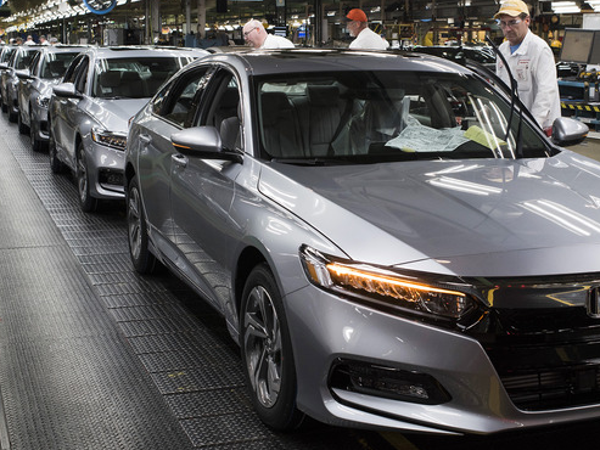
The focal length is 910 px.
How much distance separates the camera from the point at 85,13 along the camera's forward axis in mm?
62599

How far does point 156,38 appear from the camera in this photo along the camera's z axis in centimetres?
4316

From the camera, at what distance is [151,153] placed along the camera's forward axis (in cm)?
593

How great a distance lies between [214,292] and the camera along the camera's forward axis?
4.63 metres

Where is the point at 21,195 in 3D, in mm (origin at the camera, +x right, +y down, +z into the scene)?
(-3179, -341, 10515)

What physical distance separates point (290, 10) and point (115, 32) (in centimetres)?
2295

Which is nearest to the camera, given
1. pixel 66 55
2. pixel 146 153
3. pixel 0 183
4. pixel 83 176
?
pixel 146 153

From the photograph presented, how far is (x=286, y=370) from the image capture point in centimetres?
362

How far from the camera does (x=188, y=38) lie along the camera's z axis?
119 feet

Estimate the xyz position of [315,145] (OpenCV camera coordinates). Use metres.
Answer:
(0.08, -0.39, 4.45)

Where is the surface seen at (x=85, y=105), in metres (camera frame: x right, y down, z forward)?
(-2.18, -1.22, 9.38)

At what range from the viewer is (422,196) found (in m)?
3.76

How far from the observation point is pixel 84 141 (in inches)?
353

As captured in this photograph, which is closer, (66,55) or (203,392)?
(203,392)

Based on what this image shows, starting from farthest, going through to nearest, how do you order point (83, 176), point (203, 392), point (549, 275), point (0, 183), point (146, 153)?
point (0, 183), point (83, 176), point (146, 153), point (203, 392), point (549, 275)

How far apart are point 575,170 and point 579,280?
1.29 m

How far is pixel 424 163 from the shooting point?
4299 millimetres

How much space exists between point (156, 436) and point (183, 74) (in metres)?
2.70

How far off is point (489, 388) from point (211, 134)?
6.59 ft

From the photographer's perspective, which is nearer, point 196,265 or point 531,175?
point 531,175

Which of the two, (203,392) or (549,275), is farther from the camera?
(203,392)

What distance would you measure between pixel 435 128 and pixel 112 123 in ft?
15.5

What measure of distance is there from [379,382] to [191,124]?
255cm
